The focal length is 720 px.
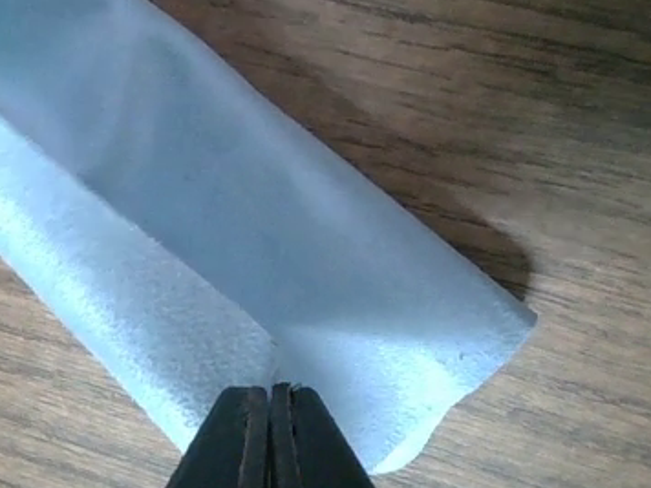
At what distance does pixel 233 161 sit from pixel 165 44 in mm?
21

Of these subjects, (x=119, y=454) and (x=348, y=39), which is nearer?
(x=348, y=39)

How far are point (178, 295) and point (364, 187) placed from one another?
3.3 centimetres

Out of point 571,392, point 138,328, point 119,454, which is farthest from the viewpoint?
point 119,454

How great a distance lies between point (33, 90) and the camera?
0.10m

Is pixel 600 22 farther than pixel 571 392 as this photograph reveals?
No

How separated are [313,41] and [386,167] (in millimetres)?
24

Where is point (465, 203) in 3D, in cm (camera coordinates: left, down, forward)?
(-2.3, -0.7, 12.1)

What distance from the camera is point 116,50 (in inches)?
4.13

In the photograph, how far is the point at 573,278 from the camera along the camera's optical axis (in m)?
0.12

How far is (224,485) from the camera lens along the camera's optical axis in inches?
2.74

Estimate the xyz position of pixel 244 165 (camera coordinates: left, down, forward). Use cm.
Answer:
(1.3, -1.2, 10.8)

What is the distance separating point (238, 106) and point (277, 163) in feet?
0.04

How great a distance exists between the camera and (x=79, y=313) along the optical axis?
4.05 inches

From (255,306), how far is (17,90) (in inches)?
1.95

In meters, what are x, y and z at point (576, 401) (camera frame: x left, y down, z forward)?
(-0.043, 0.027, 0.132)

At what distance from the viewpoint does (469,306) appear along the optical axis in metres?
0.11

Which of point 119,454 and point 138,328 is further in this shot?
point 119,454

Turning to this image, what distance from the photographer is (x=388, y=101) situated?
0.12m

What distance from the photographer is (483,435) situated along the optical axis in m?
0.14

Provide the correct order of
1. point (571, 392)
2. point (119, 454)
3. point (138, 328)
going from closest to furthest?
point (138, 328) → point (571, 392) → point (119, 454)

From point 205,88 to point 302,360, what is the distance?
45mm

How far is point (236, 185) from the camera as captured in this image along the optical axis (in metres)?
0.11
